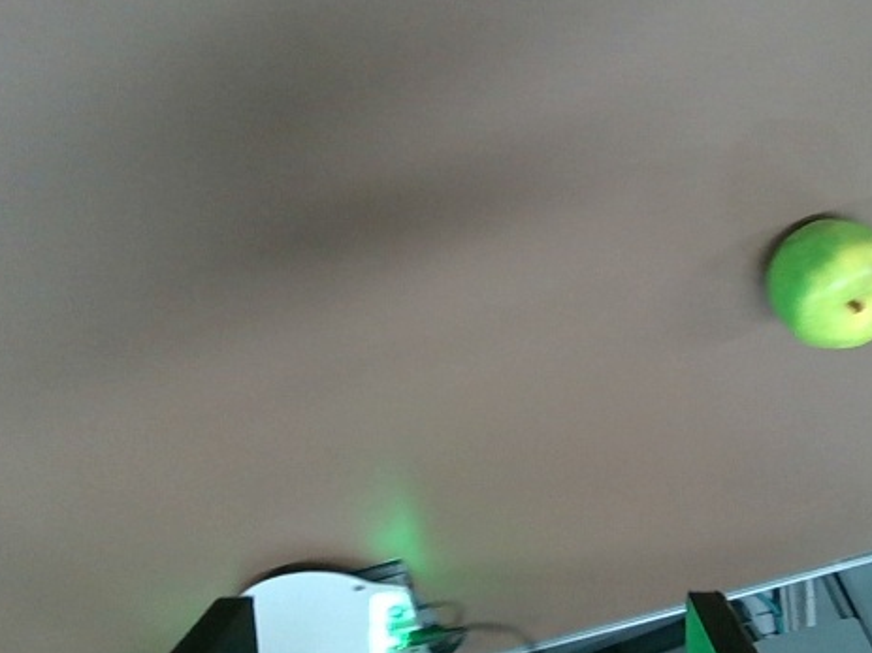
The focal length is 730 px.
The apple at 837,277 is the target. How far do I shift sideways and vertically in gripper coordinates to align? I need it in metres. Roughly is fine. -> The gripper should go 0.21m to the right and 0.07m up.
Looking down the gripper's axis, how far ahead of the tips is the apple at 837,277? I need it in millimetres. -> Approx. 285mm.
